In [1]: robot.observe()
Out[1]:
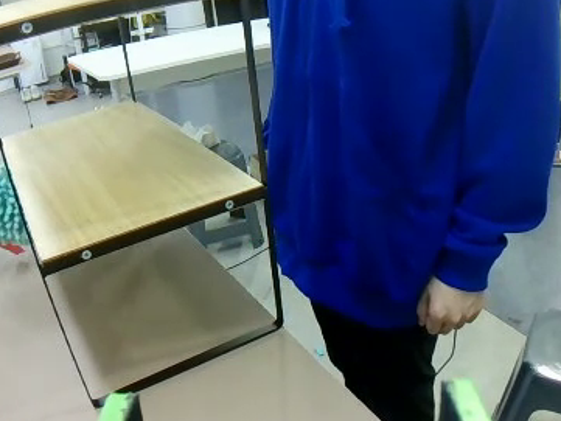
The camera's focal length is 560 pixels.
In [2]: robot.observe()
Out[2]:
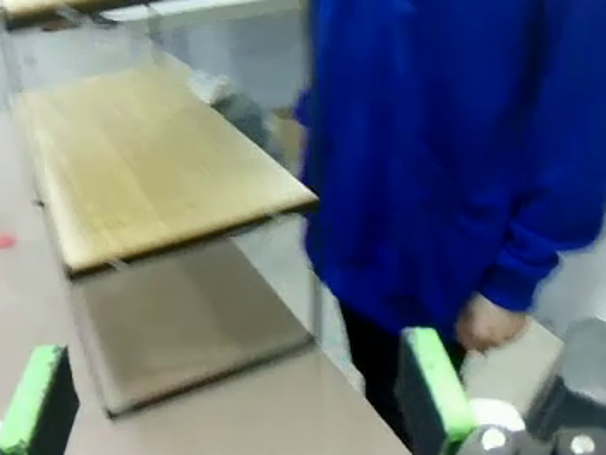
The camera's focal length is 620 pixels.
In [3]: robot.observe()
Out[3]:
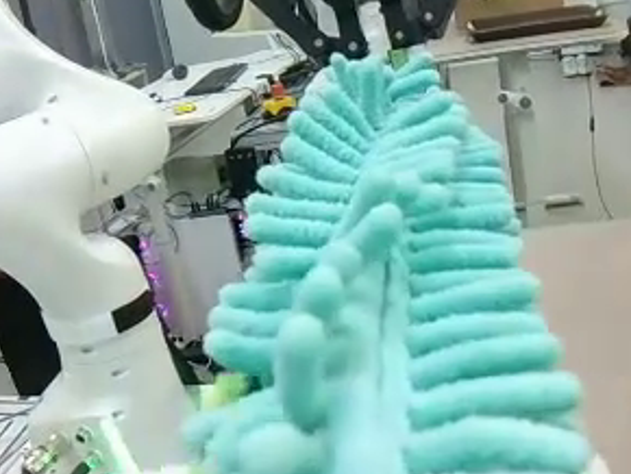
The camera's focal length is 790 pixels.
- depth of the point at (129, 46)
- 5.818 m
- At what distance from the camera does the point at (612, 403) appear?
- 0.558 m
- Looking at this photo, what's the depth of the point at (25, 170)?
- 0.655 m
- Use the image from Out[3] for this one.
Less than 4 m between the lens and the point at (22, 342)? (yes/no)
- Yes
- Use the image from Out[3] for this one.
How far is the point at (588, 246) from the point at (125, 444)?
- 0.531 m
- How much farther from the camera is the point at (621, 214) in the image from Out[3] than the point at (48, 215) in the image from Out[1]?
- 2.499 m
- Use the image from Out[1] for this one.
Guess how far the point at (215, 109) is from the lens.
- 3.781 m
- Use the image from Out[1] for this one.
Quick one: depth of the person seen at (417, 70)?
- 0.564 m
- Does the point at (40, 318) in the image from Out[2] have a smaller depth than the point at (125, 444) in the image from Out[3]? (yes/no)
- Yes
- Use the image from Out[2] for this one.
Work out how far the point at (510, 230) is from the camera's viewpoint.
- 0.663 m
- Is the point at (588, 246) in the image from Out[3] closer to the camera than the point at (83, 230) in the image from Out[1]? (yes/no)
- No
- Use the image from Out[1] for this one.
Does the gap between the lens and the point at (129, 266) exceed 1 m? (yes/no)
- No
